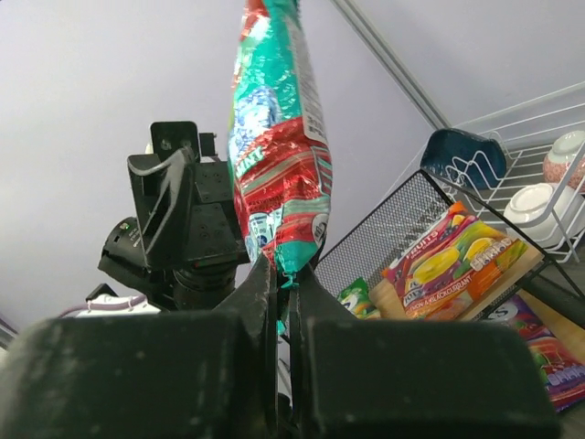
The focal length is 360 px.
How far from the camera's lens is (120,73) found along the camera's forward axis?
0.73 meters

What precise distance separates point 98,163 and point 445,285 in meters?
0.70

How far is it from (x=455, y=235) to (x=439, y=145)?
0.45m

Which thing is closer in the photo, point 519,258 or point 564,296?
point 519,258

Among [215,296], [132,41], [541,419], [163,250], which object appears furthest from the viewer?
[132,41]

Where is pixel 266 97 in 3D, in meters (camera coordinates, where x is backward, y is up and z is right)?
(-0.125, 0.043, -0.010)

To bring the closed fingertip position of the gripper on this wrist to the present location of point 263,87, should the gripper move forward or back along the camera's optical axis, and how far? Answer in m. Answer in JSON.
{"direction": "back", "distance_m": 0.023}

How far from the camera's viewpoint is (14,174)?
697 mm

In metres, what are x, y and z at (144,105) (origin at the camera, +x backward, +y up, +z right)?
(-0.748, 0.239, -0.314)

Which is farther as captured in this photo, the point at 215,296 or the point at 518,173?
the point at 518,173

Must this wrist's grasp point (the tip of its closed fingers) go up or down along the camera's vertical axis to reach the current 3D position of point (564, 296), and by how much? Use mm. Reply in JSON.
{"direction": "down", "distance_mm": 63}

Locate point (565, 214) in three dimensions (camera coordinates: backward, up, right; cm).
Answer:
(-45.1, 0.6, 34.6)

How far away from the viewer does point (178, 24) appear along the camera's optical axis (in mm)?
755

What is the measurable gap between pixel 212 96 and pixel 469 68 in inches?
21.44

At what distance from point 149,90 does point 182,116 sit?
8.4 cm

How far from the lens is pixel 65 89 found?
2.330 feet

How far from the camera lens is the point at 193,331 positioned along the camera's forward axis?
3.6 cm

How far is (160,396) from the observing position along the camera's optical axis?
0.03 m

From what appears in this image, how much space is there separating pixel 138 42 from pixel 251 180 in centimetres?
77.6

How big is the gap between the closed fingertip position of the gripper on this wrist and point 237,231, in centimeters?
11.7

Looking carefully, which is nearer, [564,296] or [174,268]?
[174,268]

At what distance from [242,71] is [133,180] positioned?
0.520 ft

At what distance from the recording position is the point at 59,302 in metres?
0.73

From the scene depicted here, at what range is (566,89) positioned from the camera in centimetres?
59.8

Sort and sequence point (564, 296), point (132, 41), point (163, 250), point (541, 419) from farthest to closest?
point (132, 41) > point (564, 296) > point (163, 250) > point (541, 419)

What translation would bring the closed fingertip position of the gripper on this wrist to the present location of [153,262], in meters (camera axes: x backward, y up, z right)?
(-0.071, -0.009, -0.084)

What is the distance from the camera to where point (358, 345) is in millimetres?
34
